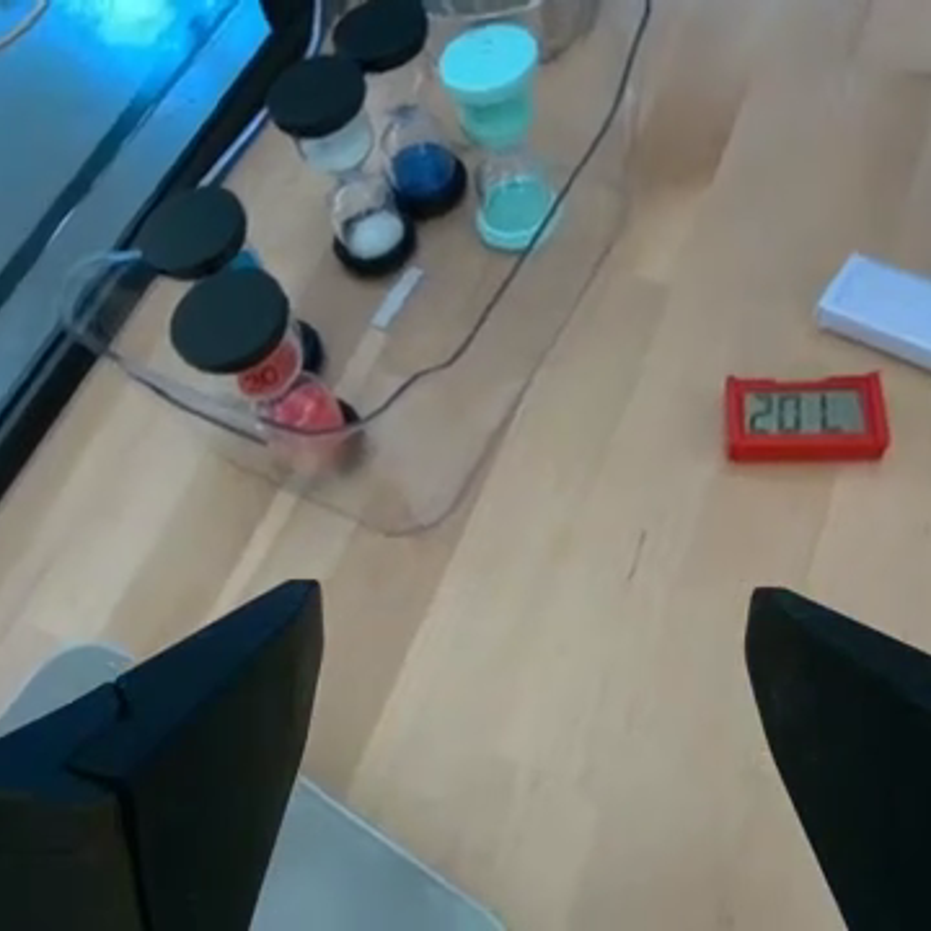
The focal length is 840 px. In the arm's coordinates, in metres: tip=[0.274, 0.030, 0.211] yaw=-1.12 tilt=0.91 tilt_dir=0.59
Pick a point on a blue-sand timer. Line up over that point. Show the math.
Blue-sand timer: at (487, 63)
Where the gripper would land: (592, 852)
Gap right in the image ~ -0.015 m
Gap up in the image ~ 0.299 m
Image right, in the arm's axes = (cos(yaw), sin(yaw)) = (cos(-1.12), sin(-1.12)) = (0.436, -0.900)
Image up, in the arm's axes = (-sin(yaw), cos(yaw)) = (0.900, 0.436)
Move = gap right * image right + gap up * image up = -0.015 * (0.436, -0.900) + 0.299 * (0.900, 0.436) = (0.263, 0.144) m
Target = tip + move = (0.274, 0.030) + (0.263, 0.144) = (0.537, 0.174) m
Length of the move = sqrt(0.263**2 + 0.144**2) = 0.300 m
Lined up before the move (within 0.02 m)? 0.300 >= 0.02, so no
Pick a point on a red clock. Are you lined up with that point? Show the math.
Red clock: at (797, 422)
Where the gripper would land: (592, 852)
Gap right in the image ~ 0.099 m
Gap up in the image ~ 0.160 m
Image right, in the arm's axes = (cos(yaw), sin(yaw)) = (cos(-1.12), sin(-1.12)) = (0.436, -0.900)
Image up, in the arm's axes = (-sin(yaw), cos(yaw)) = (0.900, 0.436)
Move = gap right * image right + gap up * image up = 0.099 * (0.436, -0.900) + 0.160 * (0.900, 0.436) = (0.187, -0.019) m
Target = tip + move = (0.274, 0.030) + (0.187, -0.019) = (0.461, 0.011) m
Length of the move = sqrt(0.187**2 + (-0.019)**2) = 0.188 m
Lined up (within 0.02 m)? 0.188 >= 0.02, so no
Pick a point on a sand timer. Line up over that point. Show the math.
Sand timer: at (316, 102)
Where the gripper would land: (592, 852)
Gap right in the image ~ -0.091 m
Gap up in the image ~ 0.293 m
Image right, in the arm's axes = (cos(yaw), sin(yaw)) = (cos(-1.12), sin(-1.12)) = (0.436, -0.900)
Image up, in the arm's axes = (-sin(yaw), cos(yaw)) = (0.900, 0.436)
Move = gap right * image right + gap up * image up = -0.091 * (0.436, -0.900) + 0.293 * (0.900, 0.436) = (0.224, 0.210) m
Target = tip + move = (0.274, 0.030) + (0.224, 0.210) = (0.498, 0.240) m
Length of the move = sqrt(0.224**2 + 0.210**2) = 0.307 m
Lined up before the move (within 0.02 m)? 0.307 >= 0.02, so no
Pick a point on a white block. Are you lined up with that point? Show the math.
White block: at (896, 311)
Where the gripper would land: (592, 852)
Gap right in the image ~ 0.149 m
Gap up in the image ~ 0.207 m
Image right, in the arm's axes = (cos(yaw), sin(yaw)) = (cos(-1.12), sin(-1.12)) = (0.436, -0.900)
Image up, in the arm's axes = (-sin(yaw), cos(yaw)) = (0.900, 0.436)
Move = gap right * image right + gap up * image up = 0.149 * (0.436, -0.900) + 0.207 * (0.900, 0.436) = (0.251, -0.044) m
Target = tip + move = (0.274, 0.030) + (0.251, -0.044) = (0.525, -0.014) m
Length of the move = sqrt(0.251**2 + (-0.044)**2) = 0.255 m
Lined up (within 0.02 m)? 0.255 >= 0.02, so no
